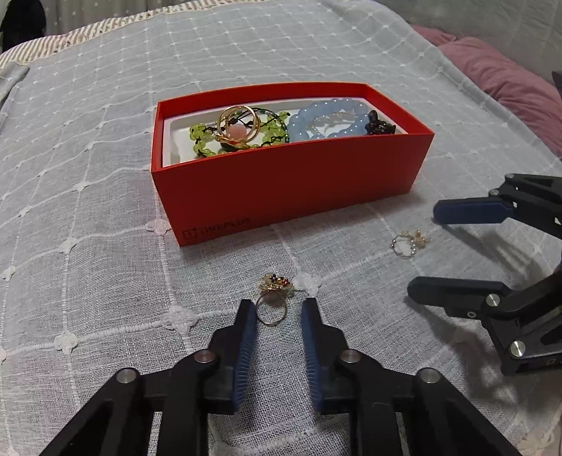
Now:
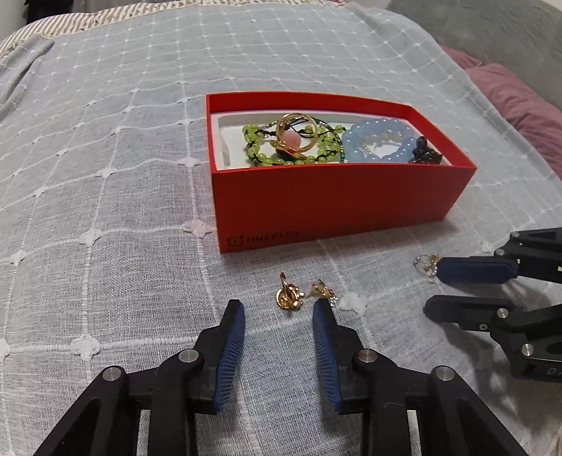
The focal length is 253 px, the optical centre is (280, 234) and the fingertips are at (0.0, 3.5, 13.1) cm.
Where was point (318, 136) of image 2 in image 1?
[265, 125]
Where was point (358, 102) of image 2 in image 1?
[310, 87]
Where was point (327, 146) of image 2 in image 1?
[274, 133]
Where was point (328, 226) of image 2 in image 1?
[280, 210]
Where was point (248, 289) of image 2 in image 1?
[204, 277]
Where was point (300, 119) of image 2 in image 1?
[246, 111]
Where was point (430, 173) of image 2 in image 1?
[381, 144]
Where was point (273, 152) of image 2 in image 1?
[219, 146]
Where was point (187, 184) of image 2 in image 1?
[151, 187]
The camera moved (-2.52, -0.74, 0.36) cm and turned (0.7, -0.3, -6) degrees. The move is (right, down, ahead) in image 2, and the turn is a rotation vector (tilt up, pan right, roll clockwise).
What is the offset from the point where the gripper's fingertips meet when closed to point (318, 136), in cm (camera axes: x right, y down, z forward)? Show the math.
In image 1: (265, 125)
Lens distortion: too large to triangulate
Estimated depth ≈ 14.6 cm
Right of the camera ≈ 2.3 cm
Down from the camera ≈ -6.0 cm
From the fingertips = (right, down, depth) − fingertips = (2.3, -6.0, 14.6) − (0.0, 3.5, 13.1) = (2.3, -9.5, 1.5) cm
Would closing now pinch that exact spot? no
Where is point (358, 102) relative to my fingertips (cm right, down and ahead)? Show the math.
In image 1: (310, 87)
Lens distortion: too large to triangulate
Estimated depth ≈ 16.7 cm
Right of the camera ≈ 5.9 cm
Down from the camera ≈ -10.1 cm
From the fingertips = (right, down, depth) − fingertips = (5.9, -10.1, 16.7) − (0.0, 3.5, 13.1) = (5.9, -13.6, 3.6) cm
Would closing now pinch that exact spot? no
